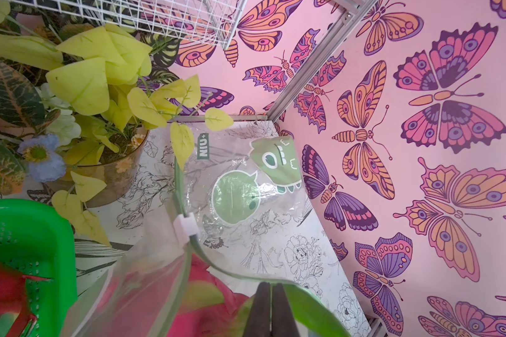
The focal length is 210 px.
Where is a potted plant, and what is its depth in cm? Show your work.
Location: (77, 97)
Endpoints: (56, 210), (97, 26)
Size in pixels = sqrt((97 - 56)**2 + (210 - 26)**2) = 189 px
Real size ~ 20.0 cm
Distance = focal length * real size / size in pixels = 210 * 20.0 / 189 = 22.2 cm
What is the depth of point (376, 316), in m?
0.65
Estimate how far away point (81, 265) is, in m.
0.34
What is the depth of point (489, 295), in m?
0.44
